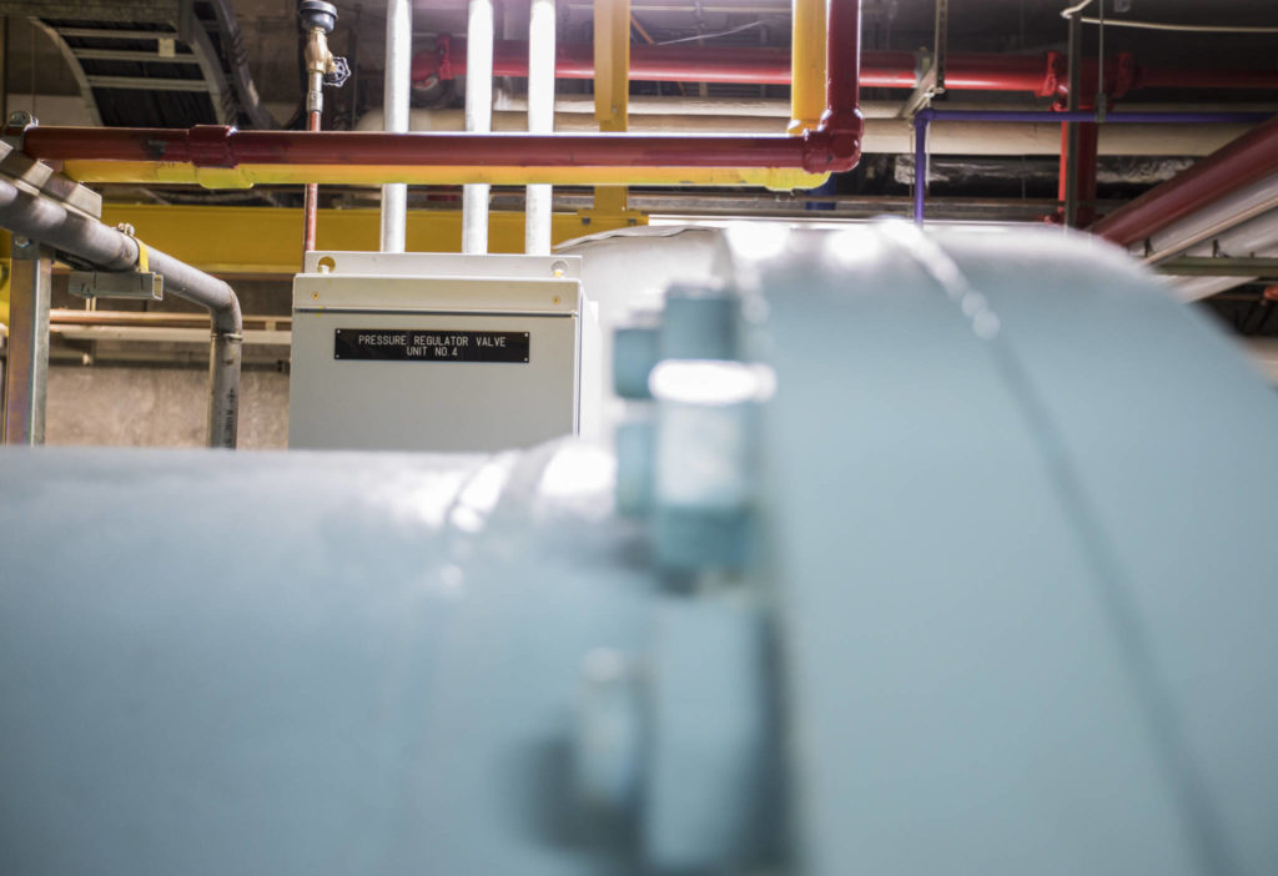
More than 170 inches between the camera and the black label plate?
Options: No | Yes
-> No
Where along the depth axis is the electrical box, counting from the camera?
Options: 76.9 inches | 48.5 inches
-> 76.9 inches
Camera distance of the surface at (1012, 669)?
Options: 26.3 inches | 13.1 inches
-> 26.3 inches
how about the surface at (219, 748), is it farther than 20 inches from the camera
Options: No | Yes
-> Yes
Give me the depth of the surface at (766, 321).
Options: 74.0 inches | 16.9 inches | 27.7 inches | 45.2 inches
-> 27.7 inches
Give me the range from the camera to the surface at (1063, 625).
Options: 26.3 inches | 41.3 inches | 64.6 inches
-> 26.3 inches
